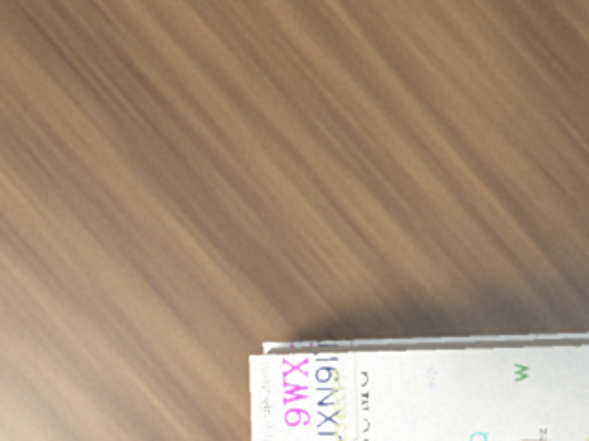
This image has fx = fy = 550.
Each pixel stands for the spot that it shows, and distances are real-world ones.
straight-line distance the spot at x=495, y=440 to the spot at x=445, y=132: 10 cm
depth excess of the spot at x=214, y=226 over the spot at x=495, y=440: 4 cm
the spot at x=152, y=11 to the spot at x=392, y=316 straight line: 13 cm
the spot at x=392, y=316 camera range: 17 cm
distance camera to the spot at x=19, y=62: 19 cm
